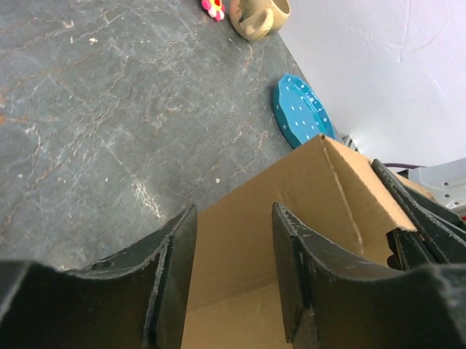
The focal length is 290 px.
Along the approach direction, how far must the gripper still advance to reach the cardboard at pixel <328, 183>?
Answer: 7 mm.
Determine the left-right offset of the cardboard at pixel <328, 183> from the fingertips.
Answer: 47 mm to the right.
